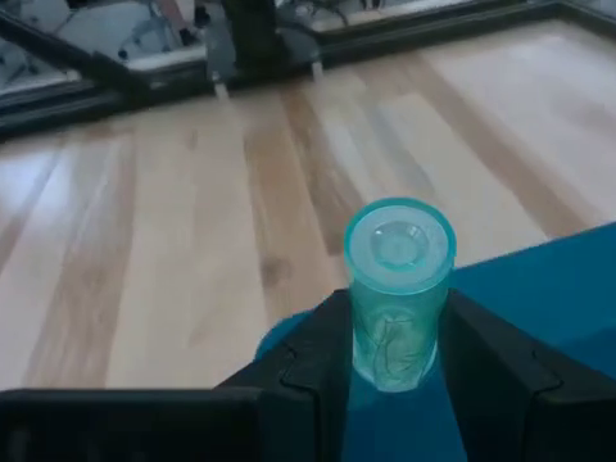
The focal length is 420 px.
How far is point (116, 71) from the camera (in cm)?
43.1
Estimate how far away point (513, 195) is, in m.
0.285
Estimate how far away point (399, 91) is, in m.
0.419
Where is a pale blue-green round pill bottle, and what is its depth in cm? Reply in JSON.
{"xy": [401, 243], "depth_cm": 9.2}
